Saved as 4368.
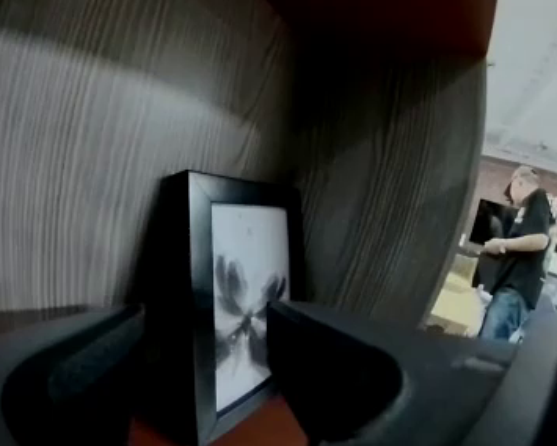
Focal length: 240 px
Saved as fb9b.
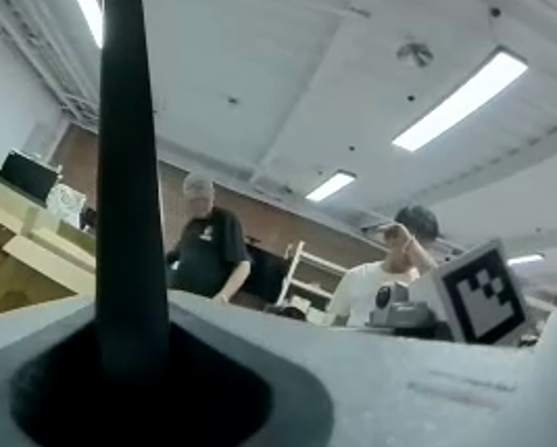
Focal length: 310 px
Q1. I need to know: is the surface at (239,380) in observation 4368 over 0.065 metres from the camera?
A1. Yep.

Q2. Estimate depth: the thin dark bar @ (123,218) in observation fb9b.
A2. 0.075 metres.

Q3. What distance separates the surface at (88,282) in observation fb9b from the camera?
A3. 1.726 metres.

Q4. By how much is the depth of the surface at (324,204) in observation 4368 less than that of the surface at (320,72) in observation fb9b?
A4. 2.203 metres.

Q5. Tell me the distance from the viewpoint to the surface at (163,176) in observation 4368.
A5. 0.104 metres.

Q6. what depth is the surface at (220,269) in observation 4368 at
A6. 0.112 metres.

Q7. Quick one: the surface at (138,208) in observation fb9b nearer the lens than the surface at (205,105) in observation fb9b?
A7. Yep.

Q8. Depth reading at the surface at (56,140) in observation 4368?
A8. 0.058 metres.

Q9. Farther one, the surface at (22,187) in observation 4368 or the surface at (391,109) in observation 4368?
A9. The surface at (391,109) in observation 4368.

